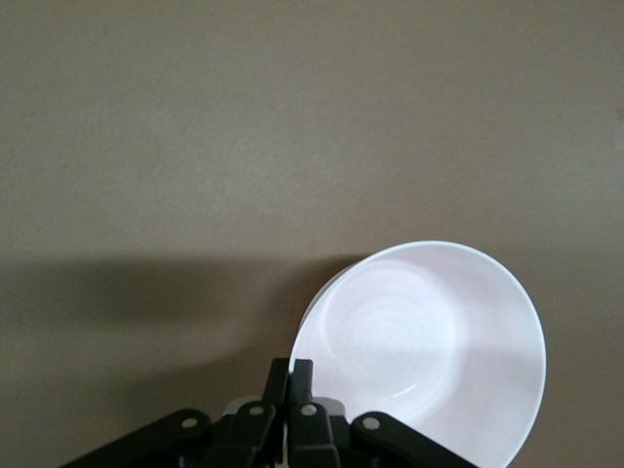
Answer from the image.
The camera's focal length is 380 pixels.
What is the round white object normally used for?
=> It is normally used for holding food or drink.
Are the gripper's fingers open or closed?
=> Nearly closed, pinching a rim
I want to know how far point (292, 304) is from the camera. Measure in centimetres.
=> The camera is 19.5 centimetres from point (292, 304).
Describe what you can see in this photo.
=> A black gripper at the bottom of the view is at the rim of a round, white, empty container that looks like a bowl or cup. Behind it is a plain, brownish-beige surface with dark shadows falling across the lower left.
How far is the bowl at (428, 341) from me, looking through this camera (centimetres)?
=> I'd say 19.9 centimetres.
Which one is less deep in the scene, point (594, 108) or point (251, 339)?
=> Point (251, 339) is nearer the lens.
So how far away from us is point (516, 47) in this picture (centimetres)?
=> 22.0 centimetres.
